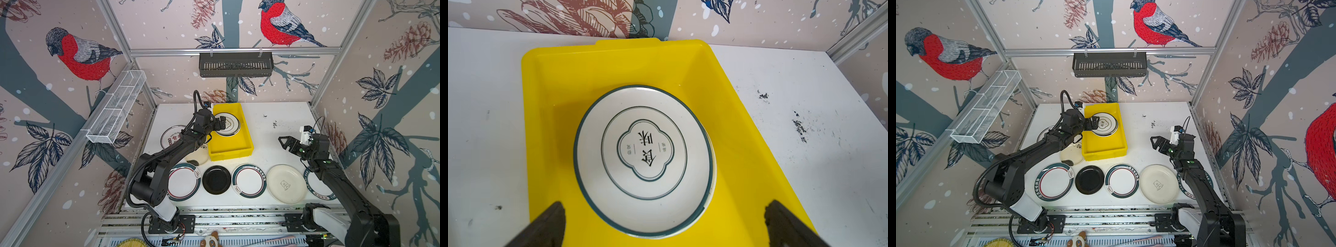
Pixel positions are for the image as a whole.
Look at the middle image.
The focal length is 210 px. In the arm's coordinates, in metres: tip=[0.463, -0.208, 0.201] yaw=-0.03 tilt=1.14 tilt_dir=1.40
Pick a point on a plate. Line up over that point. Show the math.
Plate: pixel (644, 159)
Going straight down, the gripper lands at: (615, 243)
Gap right in the picture: about 0.021 m
Gap up in the picture: about 0.081 m
Picture right, in the arm's axes = (cos(yaw), sin(yaw)) = (cos(-0.03), sin(-0.03)) = (1.000, -0.030)
Picture up, in the arm's axes = (-sin(yaw), cos(yaw)) = (0.030, 1.000)
Move = gap right * picture right + gap up * picture up = 0.021 * (1.000, -0.030) + 0.081 * (0.030, 1.000) = (0.023, 0.080) m
Goal = tip + move = (0.463, -0.208) + (0.023, 0.080) = (0.486, -0.128) m
Distance to move = sqrt(0.023^2 + 0.080^2) = 0.083 m
Lined up already (within 0.02 m)? 0.083 >= 0.02, so no
